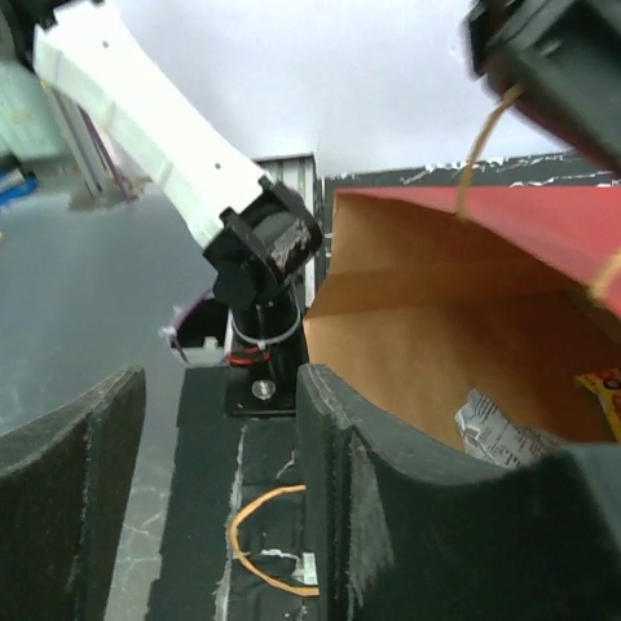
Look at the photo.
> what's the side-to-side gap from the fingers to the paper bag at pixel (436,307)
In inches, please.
right 6.5 inches
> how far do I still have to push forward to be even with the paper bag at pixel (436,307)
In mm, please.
185 millimetres
